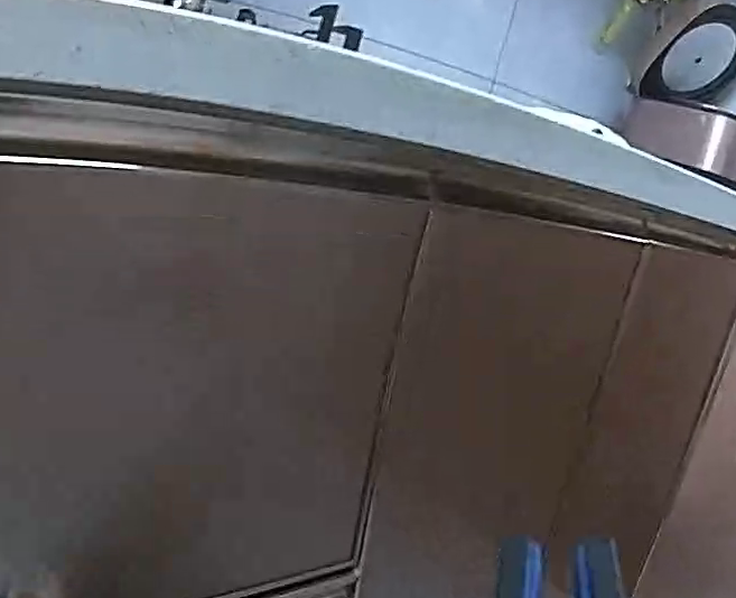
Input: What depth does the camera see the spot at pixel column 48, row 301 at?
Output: 33.4 cm
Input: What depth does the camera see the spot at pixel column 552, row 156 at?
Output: 50.9 cm
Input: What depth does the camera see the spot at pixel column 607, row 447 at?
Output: 74.6 cm
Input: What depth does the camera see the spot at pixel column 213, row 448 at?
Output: 42.7 cm
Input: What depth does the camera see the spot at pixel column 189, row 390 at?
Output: 40.5 cm
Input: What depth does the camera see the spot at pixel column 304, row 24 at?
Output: 95.6 cm
